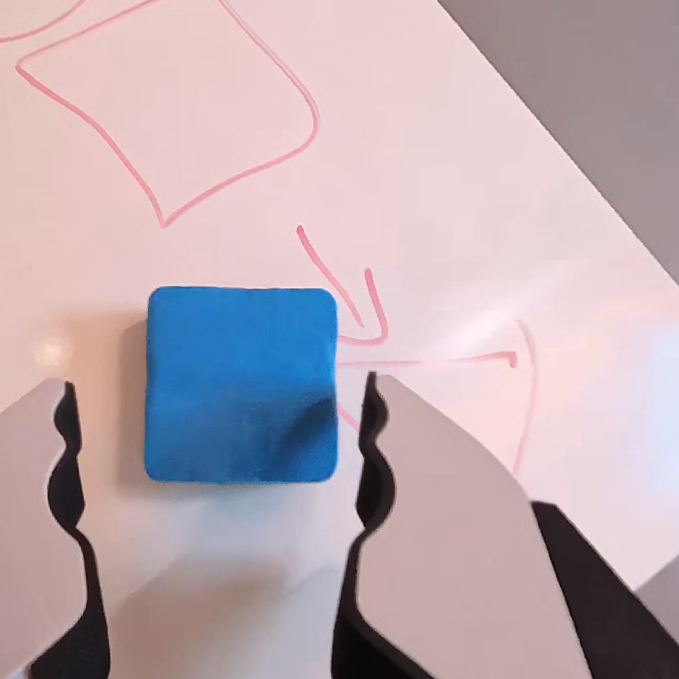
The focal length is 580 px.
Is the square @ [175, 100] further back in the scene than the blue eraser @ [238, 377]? Yep.
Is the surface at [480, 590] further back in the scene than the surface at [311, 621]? Nope.
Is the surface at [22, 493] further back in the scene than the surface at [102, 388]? Nope.
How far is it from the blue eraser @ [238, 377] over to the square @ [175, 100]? My estimate is 95 mm.
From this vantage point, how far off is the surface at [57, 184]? 168 mm from the camera.
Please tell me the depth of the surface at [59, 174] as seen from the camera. The camera is 169 mm from the surface at [59, 174].
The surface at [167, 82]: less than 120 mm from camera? Nope.
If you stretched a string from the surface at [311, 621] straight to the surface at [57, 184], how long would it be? 148 mm or so.
